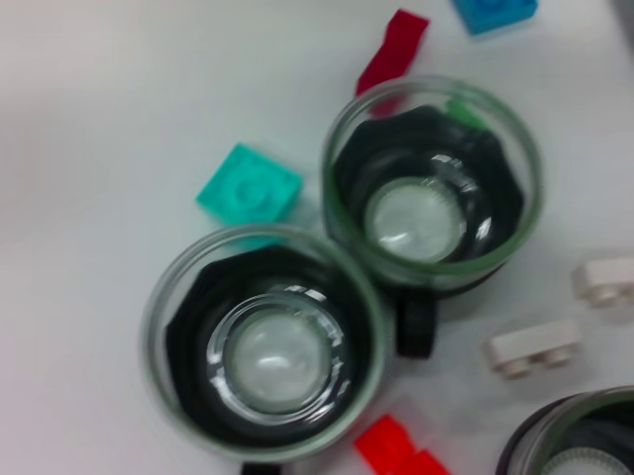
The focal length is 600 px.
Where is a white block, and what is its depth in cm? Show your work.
Position in the image: (547, 343)
Edge pixels: (488, 361), (580, 337)
Size in pixels = √((580 - 488)² + (361 - 337)²) = 95 px
Real size ≈ 3.4 cm
Distance = focal length × real size / size in pixels = 600 × 3.4 / 95 = 21.5 cm
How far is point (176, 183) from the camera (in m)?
0.258
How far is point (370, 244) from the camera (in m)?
0.208
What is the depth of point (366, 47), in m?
0.282
